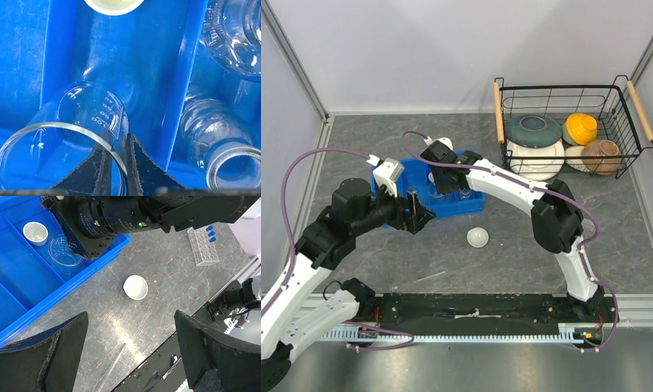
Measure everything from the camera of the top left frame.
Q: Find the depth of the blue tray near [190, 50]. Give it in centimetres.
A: 16.4
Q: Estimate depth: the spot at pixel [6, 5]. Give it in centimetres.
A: 20.7
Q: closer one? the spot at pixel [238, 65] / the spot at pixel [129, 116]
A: spot at pixel [238, 65]
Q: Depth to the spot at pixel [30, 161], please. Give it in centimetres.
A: 17.4
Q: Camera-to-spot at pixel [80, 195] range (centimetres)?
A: 7.0
